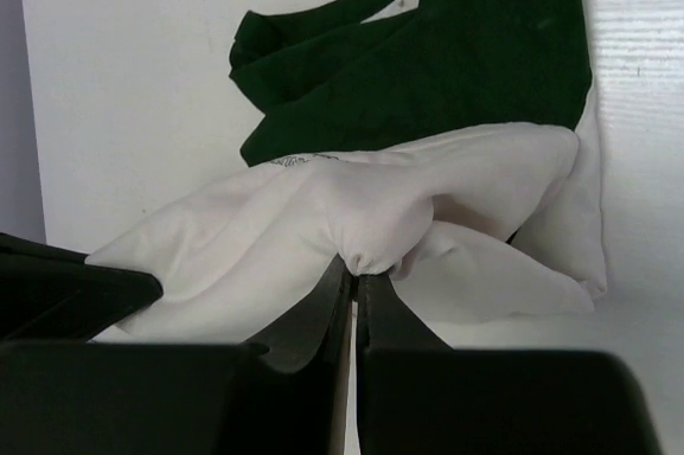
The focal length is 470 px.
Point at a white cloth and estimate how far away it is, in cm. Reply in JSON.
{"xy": [282, 229], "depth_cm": 17.5}
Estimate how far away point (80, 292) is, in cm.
23.0
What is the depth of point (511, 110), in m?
0.29
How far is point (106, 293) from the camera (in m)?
0.24
